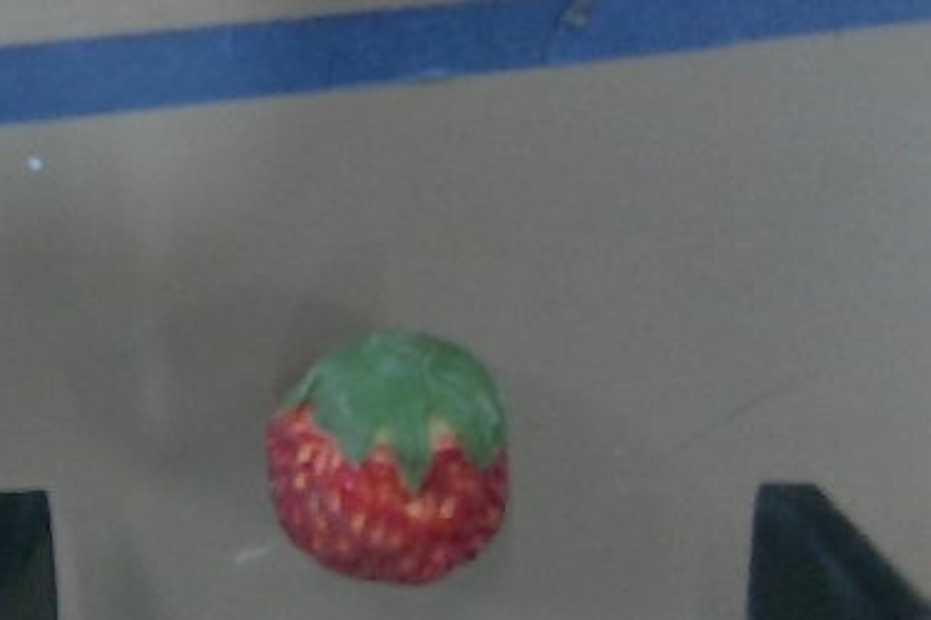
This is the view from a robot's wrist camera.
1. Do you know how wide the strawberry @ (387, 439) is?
I'd say 3.0 cm.
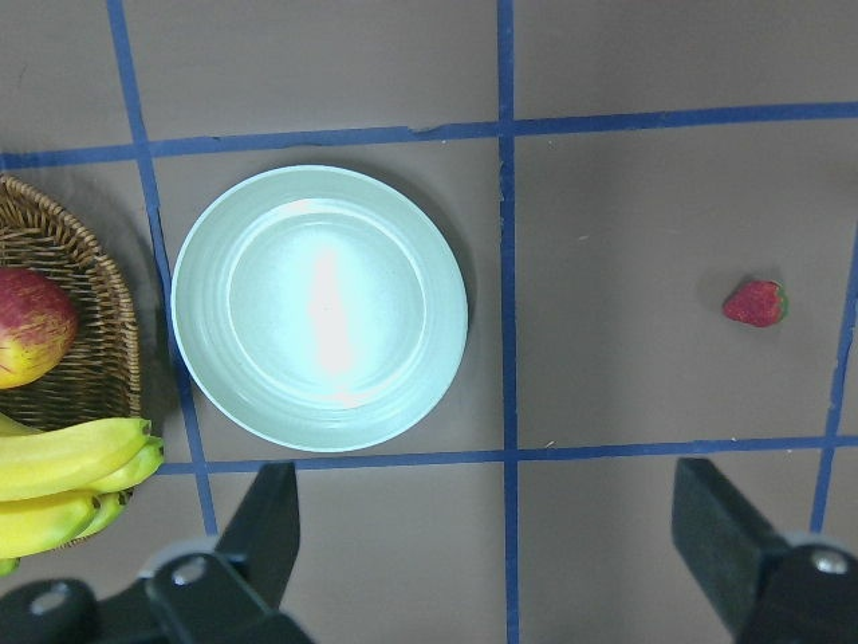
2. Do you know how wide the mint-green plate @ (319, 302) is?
I'd say 19.3 cm.
